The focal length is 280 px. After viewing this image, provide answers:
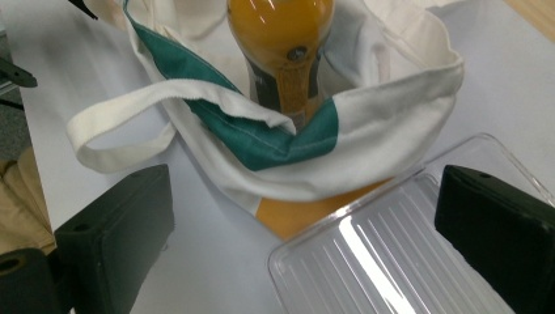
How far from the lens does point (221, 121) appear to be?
173mm

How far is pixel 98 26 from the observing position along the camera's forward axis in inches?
12.51

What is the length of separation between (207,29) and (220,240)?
8.24 inches

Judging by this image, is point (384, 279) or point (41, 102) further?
point (41, 102)

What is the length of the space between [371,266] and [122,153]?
214mm

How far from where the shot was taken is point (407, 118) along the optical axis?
0.163m

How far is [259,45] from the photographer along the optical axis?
0.488 feet

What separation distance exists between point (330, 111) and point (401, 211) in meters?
0.126

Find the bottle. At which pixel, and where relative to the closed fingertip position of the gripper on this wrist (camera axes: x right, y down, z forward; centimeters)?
(282,45), offset (-0.6, -6.6, 3.4)

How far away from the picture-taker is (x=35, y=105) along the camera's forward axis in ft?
0.936

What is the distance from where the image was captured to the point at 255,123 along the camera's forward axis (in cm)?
17.4

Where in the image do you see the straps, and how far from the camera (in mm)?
[131,111], 160 mm

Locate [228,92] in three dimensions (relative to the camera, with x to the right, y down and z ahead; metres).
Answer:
(-0.029, -0.040, 0.174)

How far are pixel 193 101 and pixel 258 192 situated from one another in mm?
72

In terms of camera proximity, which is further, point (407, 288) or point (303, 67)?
point (407, 288)

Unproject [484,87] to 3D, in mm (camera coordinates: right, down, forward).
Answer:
(198, -67, 268)

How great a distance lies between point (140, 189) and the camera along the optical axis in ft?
0.247

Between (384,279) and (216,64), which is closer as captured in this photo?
(384,279)

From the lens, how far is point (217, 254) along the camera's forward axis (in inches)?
8.92
